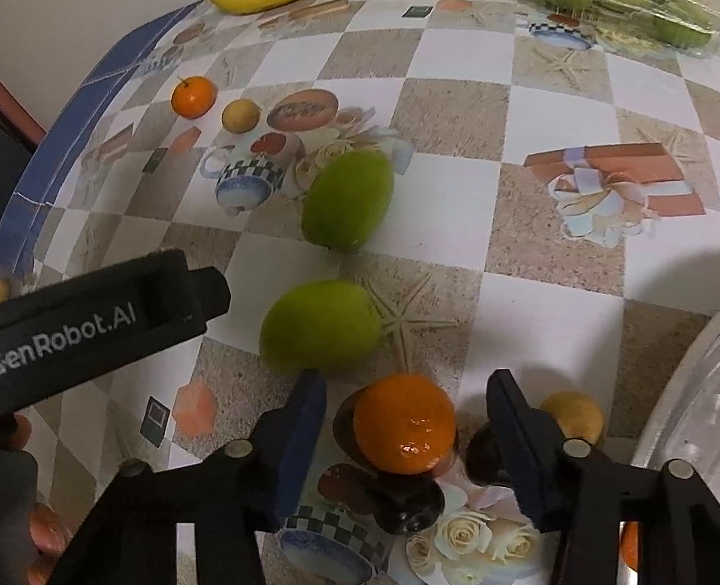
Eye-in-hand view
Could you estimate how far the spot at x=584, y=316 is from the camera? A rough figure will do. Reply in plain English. The camera is separated from the spot at x=584, y=316 by 14 cm.
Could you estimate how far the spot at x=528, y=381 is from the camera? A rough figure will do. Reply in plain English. The camera is separated from the spot at x=528, y=381 by 14 cm.
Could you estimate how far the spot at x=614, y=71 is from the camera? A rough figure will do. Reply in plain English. The camera is separated from the spot at x=614, y=71 by 17 cm.
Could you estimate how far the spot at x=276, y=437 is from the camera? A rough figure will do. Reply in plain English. The camera is separated from the spot at x=276, y=437 by 8 cm.
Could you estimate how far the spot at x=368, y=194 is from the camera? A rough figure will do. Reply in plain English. The camera is separated from the spot at x=368, y=194 by 15 cm.
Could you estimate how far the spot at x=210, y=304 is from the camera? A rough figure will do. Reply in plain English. The camera is separated from the spot at x=210, y=304 by 13 cm.
